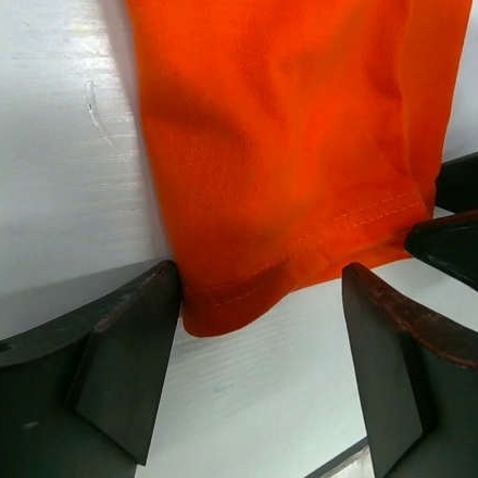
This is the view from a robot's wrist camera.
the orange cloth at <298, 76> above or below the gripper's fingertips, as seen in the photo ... above
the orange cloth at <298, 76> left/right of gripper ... right
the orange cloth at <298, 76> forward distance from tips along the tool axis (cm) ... 6
